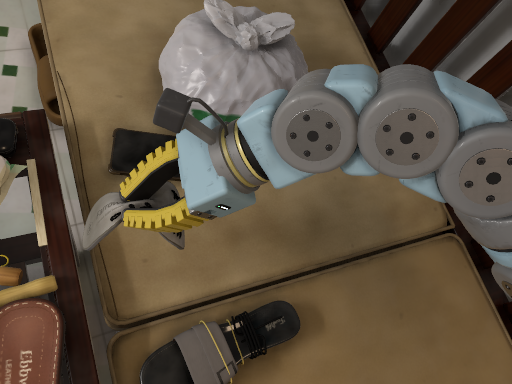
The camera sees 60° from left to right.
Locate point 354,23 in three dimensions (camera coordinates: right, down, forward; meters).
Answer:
(0.212, -0.362, 0.959)

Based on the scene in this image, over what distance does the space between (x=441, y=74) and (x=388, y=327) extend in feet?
1.517

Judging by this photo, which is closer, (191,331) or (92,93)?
(191,331)

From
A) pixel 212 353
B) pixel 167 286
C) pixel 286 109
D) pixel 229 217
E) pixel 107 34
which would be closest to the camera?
pixel 286 109

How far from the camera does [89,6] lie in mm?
785

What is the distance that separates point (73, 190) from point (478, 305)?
0.867 m

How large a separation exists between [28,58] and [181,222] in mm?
954

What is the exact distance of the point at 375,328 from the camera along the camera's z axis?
687mm

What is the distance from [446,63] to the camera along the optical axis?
0.959 metres

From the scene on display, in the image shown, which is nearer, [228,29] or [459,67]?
[228,29]

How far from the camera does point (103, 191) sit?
0.657 metres

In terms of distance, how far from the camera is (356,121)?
1.091 ft

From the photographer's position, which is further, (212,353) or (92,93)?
(92,93)

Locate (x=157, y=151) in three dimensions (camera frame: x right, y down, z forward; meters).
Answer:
(-0.099, -0.041, 0.449)

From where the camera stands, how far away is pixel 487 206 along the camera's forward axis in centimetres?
33.2

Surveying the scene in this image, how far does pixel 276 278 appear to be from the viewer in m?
0.677

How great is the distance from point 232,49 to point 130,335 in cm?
42.0

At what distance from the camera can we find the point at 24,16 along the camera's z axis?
3.881ft

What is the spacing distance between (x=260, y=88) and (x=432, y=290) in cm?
43.7

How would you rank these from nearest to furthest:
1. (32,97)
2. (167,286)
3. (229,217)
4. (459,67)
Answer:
(167,286) < (229,217) < (459,67) < (32,97)

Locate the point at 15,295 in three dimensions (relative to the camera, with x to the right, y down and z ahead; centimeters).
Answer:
(-27.9, 12.0, 51.7)

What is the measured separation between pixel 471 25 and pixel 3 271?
0.798 m

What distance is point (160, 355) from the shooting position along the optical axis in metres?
0.577
